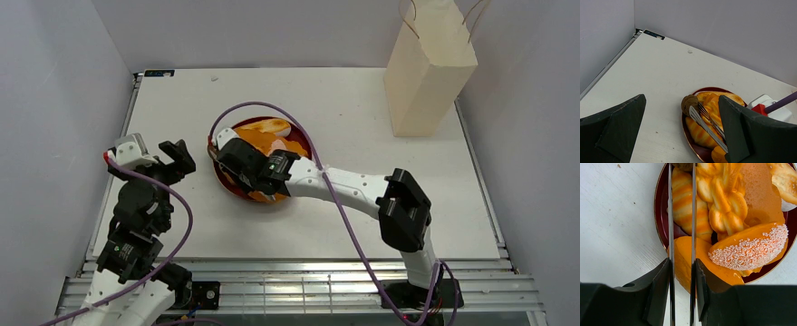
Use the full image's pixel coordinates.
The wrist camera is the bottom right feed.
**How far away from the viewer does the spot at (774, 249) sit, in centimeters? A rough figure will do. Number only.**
17

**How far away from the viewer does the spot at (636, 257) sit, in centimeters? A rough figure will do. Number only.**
26

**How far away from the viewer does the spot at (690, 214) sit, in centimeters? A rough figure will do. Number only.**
22

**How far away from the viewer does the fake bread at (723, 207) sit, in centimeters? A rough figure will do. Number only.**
20

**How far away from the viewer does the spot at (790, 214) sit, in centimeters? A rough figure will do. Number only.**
29

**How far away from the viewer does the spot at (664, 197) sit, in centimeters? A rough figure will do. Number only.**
24

